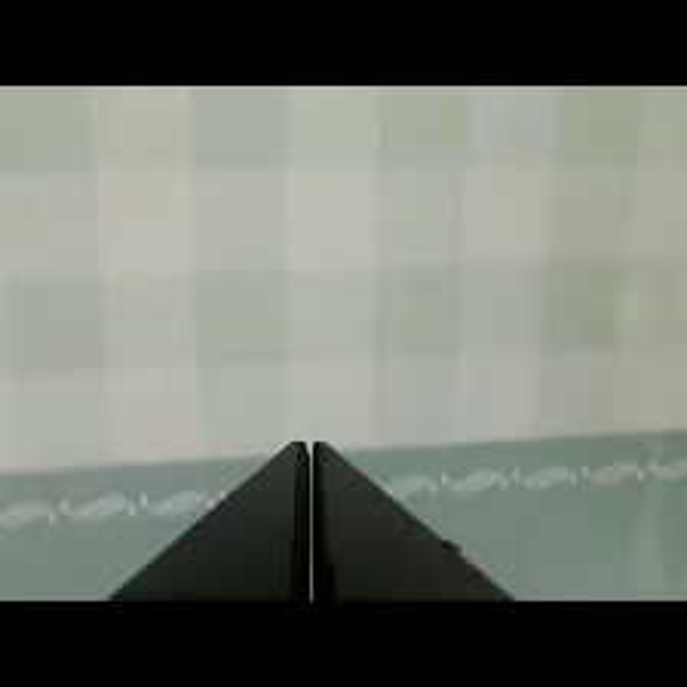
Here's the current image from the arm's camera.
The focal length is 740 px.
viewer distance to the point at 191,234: 31.3cm
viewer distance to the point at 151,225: 31.0cm
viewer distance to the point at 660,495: 36.5cm
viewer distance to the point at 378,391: 33.7cm
